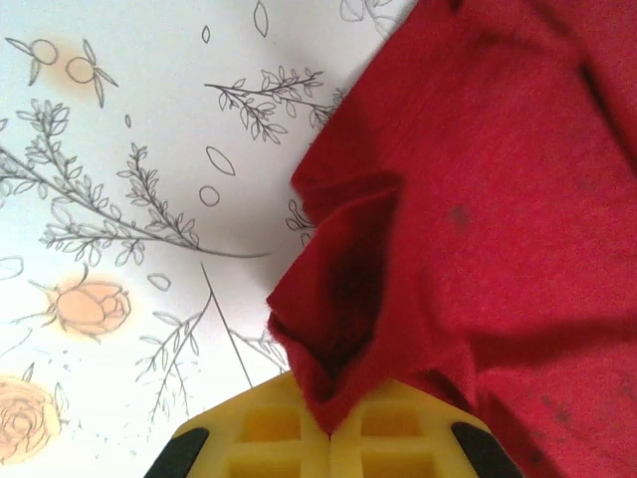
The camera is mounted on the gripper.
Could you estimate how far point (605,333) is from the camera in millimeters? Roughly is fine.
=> 170mm.
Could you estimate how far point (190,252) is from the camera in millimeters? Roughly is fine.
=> 120mm.
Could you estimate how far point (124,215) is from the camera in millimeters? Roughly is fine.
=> 113mm.
